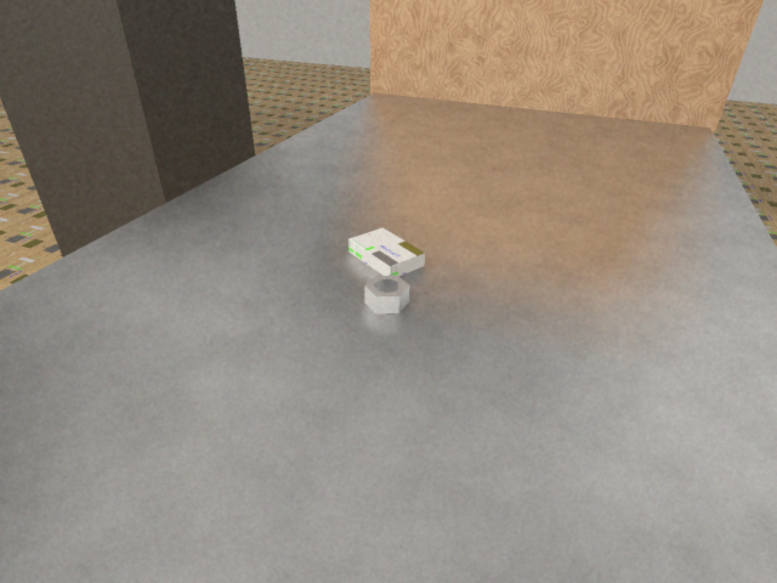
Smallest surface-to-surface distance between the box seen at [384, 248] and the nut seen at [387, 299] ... 0.9 inches
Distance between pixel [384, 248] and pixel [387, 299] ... 3.9 inches
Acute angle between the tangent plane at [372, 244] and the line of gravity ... 89 degrees
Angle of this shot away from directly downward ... 57 degrees
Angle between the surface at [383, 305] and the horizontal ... 90 degrees
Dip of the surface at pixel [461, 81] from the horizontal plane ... 90 degrees
